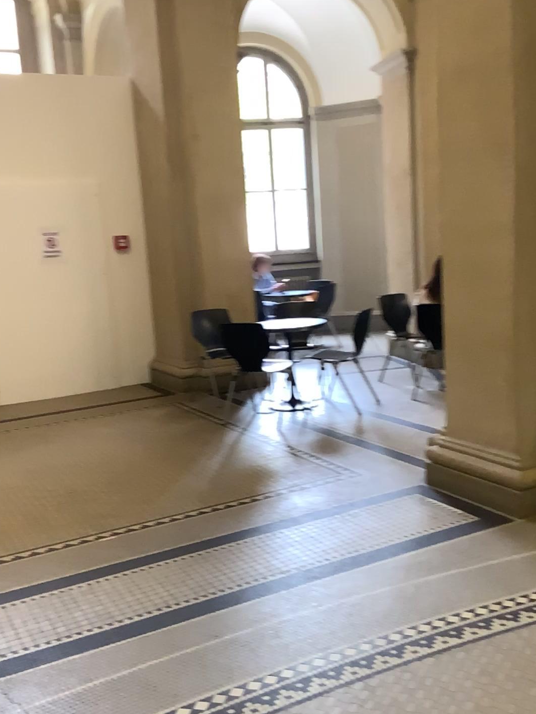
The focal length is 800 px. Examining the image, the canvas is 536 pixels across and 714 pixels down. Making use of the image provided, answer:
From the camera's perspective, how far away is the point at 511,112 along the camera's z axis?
3.81 m

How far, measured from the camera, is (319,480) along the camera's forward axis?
15.4 ft

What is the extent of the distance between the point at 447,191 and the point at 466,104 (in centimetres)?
44

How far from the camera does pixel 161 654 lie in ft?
9.35

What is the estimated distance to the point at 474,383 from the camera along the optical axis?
13.9ft

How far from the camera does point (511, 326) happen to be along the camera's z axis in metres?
3.93

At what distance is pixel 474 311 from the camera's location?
4.15 m

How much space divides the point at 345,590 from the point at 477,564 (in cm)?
60

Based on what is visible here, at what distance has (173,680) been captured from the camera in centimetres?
267

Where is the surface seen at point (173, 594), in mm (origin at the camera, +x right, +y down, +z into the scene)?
(-395, 985, 3340)

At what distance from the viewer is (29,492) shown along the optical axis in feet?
15.9

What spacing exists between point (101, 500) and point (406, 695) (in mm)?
2551

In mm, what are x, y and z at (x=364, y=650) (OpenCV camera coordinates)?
(335, 1016, 2774)

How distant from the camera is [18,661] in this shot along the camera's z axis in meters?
2.86

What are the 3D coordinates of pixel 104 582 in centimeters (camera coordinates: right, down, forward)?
(-71, 98, 349)
